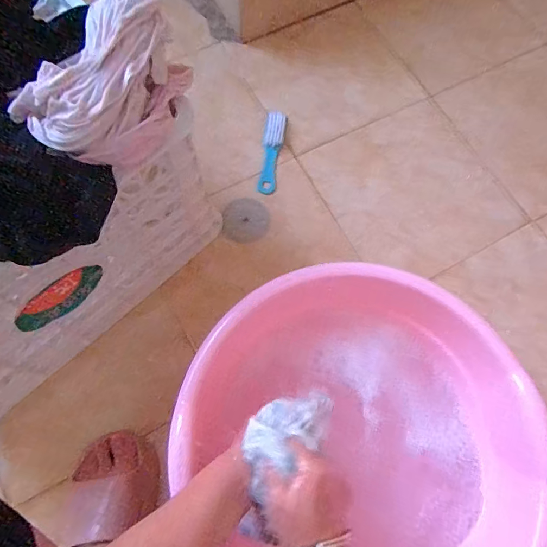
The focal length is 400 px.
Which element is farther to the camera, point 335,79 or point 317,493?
point 335,79

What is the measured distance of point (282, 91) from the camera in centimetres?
74.8

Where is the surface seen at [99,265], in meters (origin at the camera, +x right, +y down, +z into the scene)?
(-0.212, -0.010, 0.486)

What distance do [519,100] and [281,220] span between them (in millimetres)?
533

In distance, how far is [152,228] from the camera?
0.513 m

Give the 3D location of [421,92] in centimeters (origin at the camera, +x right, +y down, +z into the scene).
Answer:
(28.5, -34.8, 76.7)

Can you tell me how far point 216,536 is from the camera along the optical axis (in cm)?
33.1

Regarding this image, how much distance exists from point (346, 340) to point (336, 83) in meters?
0.505

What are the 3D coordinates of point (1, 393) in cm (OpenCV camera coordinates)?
(-36.2, 16.0, 53.3)

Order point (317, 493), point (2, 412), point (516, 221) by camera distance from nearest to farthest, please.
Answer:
point (317, 493) < point (2, 412) < point (516, 221)

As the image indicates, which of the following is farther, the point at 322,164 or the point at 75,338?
the point at 322,164

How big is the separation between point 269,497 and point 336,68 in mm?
734

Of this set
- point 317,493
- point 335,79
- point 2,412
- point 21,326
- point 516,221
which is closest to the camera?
point 317,493

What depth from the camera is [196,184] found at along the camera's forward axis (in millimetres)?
517

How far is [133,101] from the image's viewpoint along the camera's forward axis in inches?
14.19

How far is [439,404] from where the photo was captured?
0.515 meters

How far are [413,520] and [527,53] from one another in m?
0.890

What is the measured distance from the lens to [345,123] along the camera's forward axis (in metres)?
0.734

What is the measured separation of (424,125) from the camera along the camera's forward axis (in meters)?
0.739

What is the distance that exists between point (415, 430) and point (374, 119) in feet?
1.762

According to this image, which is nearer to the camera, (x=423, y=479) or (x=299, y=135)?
(x=423, y=479)

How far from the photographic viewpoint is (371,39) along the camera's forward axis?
0.797 meters

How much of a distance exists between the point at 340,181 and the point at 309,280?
27.9cm
